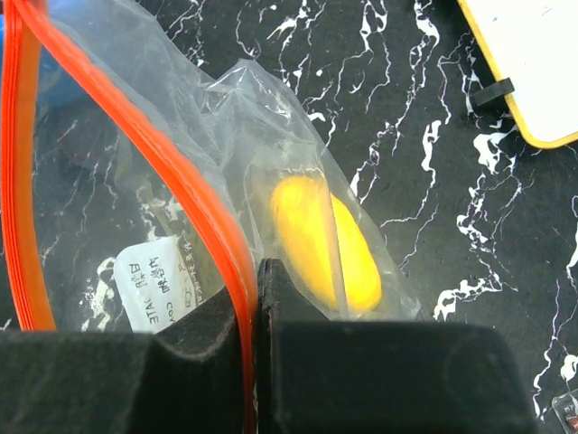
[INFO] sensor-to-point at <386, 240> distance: 34.1 centimeters
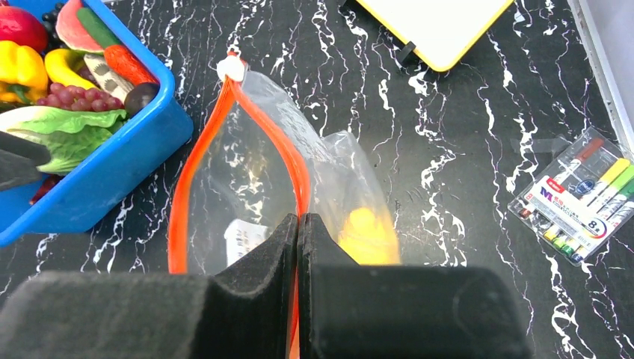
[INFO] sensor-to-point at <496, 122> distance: 45.1 centimeters
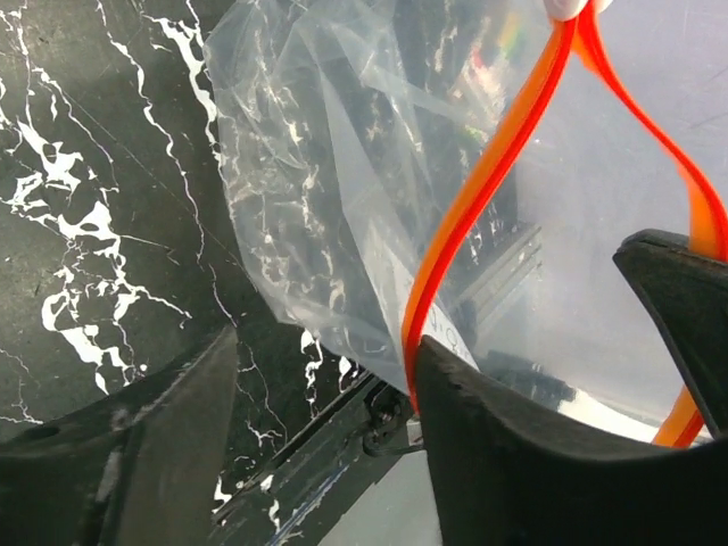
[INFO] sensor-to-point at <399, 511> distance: 59.4 centimeters
